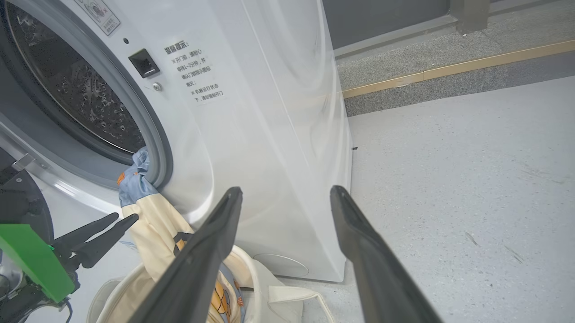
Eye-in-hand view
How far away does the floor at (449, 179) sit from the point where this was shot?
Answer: approximately 0.535 meters
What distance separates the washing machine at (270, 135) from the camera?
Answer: approximately 0.209 meters
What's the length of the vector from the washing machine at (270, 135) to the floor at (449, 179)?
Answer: approximately 0.533 meters
